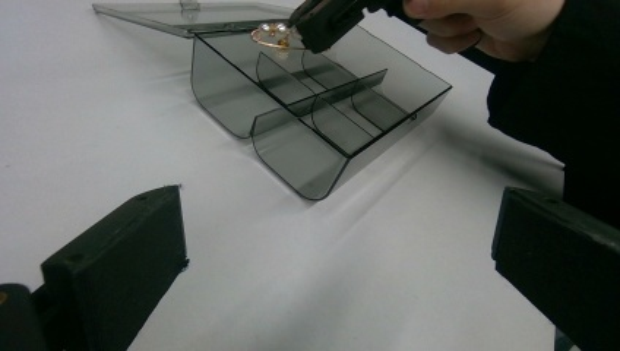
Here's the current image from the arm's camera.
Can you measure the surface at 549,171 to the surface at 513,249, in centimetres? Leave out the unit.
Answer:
33.5
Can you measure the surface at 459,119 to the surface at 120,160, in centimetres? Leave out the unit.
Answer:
33.1
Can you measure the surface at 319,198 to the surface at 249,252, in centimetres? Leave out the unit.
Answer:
5.1
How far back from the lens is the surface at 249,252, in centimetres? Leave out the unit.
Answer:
15.5
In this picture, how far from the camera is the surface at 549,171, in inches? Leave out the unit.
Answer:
13.2
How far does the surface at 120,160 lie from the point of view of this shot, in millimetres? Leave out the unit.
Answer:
166
